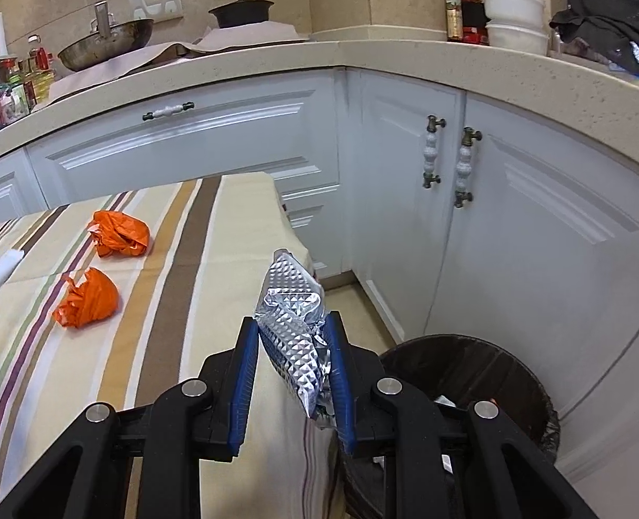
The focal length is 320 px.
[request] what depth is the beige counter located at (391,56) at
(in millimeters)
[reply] 458 millimeters
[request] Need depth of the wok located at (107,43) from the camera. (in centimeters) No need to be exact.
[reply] 57 centimeters
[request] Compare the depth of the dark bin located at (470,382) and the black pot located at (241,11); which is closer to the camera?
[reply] the dark bin
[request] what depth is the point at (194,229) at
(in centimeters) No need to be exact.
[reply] 33 centimeters
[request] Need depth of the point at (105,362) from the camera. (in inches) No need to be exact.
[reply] 7 inches
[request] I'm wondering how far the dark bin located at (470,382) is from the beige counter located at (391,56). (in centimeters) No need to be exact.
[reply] 52 centimeters
